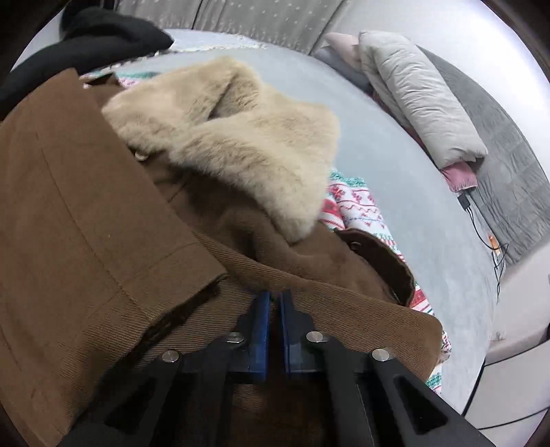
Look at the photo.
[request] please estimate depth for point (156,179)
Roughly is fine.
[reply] roughly 13 centimeters
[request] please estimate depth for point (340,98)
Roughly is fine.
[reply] roughly 54 centimeters
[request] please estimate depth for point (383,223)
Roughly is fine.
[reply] roughly 25 centimeters
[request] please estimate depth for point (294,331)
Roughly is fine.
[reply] roughly 8 centimeters
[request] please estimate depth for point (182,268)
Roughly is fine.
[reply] roughly 10 centimeters
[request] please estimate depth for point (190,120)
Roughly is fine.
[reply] roughly 14 centimeters
